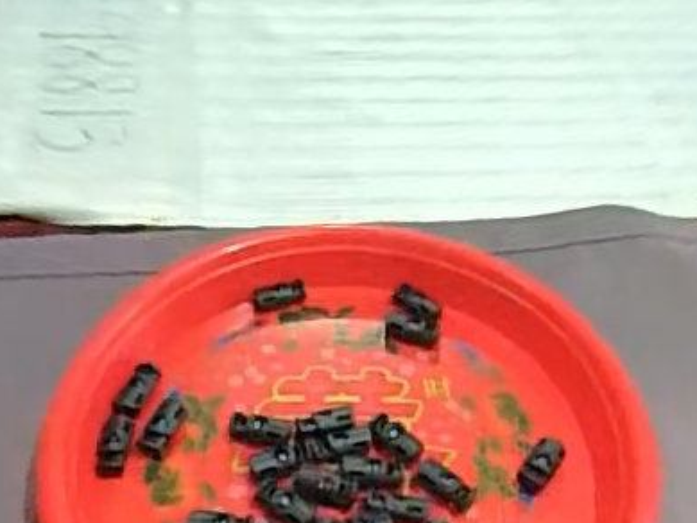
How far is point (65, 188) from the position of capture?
0.578 m

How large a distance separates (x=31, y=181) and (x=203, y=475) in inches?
9.19

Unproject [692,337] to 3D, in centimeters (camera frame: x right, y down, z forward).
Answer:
(17.6, 3.9, 50.3)

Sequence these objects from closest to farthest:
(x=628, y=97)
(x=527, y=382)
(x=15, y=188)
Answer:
(x=527, y=382) < (x=15, y=188) < (x=628, y=97)

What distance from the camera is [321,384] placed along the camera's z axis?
18.83 inches

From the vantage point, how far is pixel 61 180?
1.921 feet

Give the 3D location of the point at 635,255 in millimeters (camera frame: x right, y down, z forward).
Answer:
(157, -3, 540)

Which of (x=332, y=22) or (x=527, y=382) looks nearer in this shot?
(x=527, y=382)

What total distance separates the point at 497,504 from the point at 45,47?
17.51 inches

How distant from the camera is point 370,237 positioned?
520 millimetres

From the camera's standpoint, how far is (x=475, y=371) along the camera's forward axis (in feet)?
1.605

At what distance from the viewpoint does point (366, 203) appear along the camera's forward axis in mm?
591

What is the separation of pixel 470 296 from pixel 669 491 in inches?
5.40

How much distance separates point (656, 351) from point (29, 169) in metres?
0.370

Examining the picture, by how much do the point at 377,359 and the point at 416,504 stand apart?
88mm

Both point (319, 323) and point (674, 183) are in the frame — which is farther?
point (674, 183)

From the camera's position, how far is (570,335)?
1.565 ft

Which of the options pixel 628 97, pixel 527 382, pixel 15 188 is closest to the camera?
pixel 527 382

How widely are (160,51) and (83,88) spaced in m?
0.070

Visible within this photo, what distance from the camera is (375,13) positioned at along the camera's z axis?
2.440 feet

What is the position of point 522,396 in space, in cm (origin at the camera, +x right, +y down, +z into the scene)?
(8.4, 6.5, 47.6)

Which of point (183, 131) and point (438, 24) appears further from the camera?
point (438, 24)

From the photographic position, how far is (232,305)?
1.666 ft
